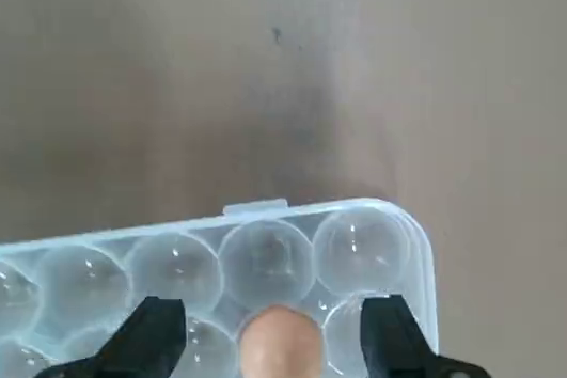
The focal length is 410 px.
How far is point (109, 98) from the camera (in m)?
0.219
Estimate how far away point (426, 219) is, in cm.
23.4
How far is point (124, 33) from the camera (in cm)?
21.3
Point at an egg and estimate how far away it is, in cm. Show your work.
Position in the image: (280, 352)
Endpoints: (239, 356), (324, 356)
Span in the image = 324 − 239 = 85 px
Real span ≈ 4.3 cm
Depth = focal length × real span ÷ span in the image = 410 × 4.3 ÷ 85 = 20.7 cm
